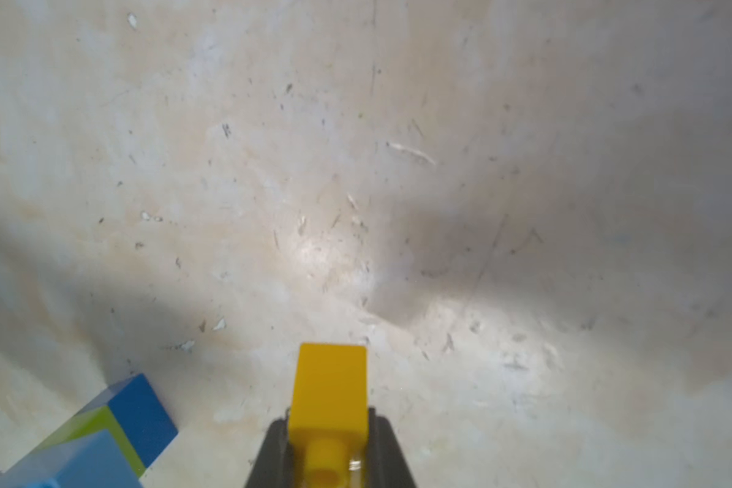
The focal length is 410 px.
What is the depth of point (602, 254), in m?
0.100
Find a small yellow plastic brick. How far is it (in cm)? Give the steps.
Pixel: (330, 405)
Edges: (288, 436), (367, 436)
Size in the image = 367 − 288 = 79 px
Actual size ≈ 1.5 cm
Depth = focal length × actual size / size in the image = 410 × 1.5 / 79 = 7.8 cm
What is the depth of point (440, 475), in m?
0.140
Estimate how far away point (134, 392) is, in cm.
18.7
